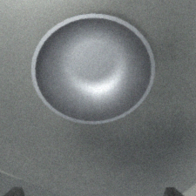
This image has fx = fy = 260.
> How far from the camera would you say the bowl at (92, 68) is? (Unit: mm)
Approximately 225 millimeters.
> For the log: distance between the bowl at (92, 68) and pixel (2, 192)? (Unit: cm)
~185.2 centimeters
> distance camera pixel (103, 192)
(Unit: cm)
I'd estimate 32.9 centimeters.
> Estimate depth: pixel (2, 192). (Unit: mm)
The depth is 1762 millimeters.
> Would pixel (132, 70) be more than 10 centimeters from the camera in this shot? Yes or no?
yes
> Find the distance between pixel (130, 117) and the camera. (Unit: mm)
It's 261 millimeters away.
